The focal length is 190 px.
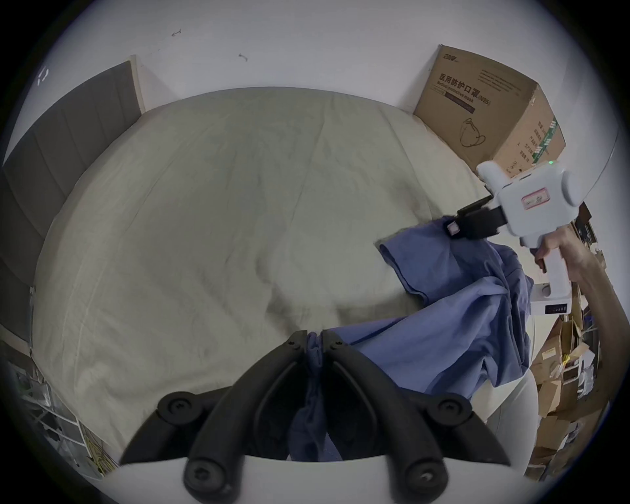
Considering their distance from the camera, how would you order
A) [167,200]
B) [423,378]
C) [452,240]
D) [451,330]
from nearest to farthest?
[423,378] → [451,330] → [167,200] → [452,240]

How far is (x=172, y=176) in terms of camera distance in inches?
9.71

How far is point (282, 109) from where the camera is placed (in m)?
0.434

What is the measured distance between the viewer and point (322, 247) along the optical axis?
21.7 cm

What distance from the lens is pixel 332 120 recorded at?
0.425 meters

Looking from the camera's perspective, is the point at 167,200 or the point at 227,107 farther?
the point at 227,107

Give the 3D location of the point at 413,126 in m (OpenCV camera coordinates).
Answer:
(0.402, -0.516, 0.577)

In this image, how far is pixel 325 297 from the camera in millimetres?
188

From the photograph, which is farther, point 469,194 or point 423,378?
point 469,194

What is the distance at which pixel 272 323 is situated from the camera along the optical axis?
0.167 m

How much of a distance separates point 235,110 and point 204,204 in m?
0.410

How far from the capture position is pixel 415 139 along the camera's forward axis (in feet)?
1.563

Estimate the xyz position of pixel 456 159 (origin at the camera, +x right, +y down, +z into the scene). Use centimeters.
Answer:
(52.0, -34.3, 49.9)

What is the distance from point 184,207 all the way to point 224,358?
0.207 meters

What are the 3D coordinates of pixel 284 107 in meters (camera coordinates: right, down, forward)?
(-0.093, -0.435, 0.445)

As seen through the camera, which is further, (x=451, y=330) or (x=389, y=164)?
(x=389, y=164)

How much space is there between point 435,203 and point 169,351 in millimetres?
461

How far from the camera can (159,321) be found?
14.3 centimetres

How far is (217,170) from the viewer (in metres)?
0.262

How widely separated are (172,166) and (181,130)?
19.6cm

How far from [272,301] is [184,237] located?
140 mm

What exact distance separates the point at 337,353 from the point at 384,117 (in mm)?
755

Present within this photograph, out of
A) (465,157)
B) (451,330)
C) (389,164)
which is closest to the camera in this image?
(451,330)
